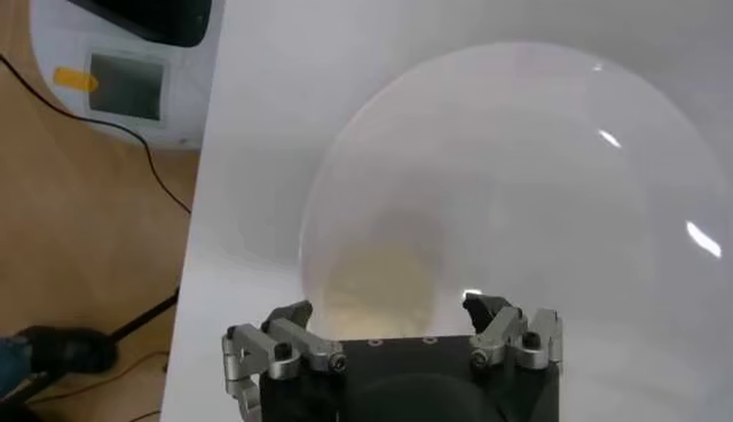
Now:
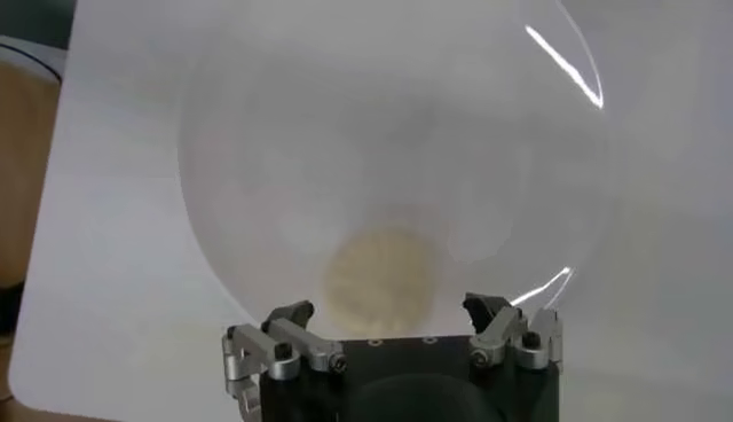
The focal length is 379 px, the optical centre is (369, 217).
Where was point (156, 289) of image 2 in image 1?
hidden
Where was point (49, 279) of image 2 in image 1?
[183, 386]
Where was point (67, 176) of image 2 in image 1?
[196, 292]
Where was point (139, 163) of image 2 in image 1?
[258, 278]
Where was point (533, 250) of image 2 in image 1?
[643, 352]
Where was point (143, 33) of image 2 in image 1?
[259, 160]
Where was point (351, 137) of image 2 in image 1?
[453, 246]
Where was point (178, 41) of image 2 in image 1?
[290, 165]
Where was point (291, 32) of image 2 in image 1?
[395, 152]
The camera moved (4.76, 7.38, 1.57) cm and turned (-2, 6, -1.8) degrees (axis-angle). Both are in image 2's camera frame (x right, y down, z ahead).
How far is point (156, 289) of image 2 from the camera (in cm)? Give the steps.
In image 1: hidden, so can't triangulate
Depth by eye ≈ 27.7 cm
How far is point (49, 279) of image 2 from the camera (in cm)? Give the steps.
In image 1: (183, 386)
Lens distortion: small
Without the rotation = (183, 386) rotated by (2, -6, 1.8) degrees = (129, 373)
Shift in y = 373 - 279 = 94 px
Pixels from centre = 373 - 217 = 156 px
Depth = (focal length × move down - pixels from centre × move ahead) / shift = (379 × 7.38 - 156 × 1.57) / 94 = (2797.02 - 244.92) / 94 = 2552.1 / 94 = 27.1 cm
